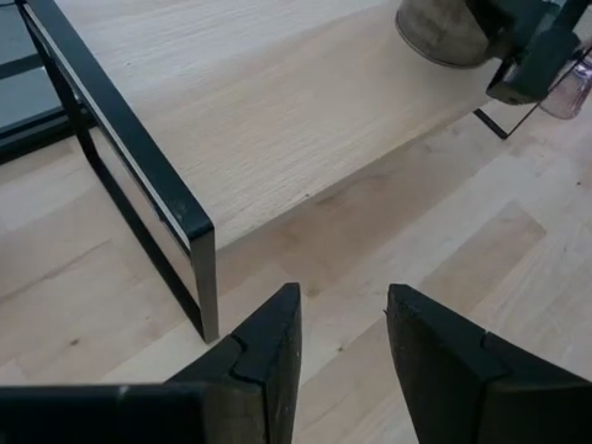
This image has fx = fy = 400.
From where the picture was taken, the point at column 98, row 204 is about 0.35 m away.
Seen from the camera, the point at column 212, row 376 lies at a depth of 0.06 m.
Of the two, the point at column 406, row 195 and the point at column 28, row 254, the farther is the point at column 406, row 195.
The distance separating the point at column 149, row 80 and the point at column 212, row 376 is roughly 0.21 m.
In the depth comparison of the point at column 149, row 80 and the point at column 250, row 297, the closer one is the point at column 149, row 80.
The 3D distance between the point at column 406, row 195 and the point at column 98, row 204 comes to 0.29 m.
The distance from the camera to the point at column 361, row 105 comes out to 0.25 m.
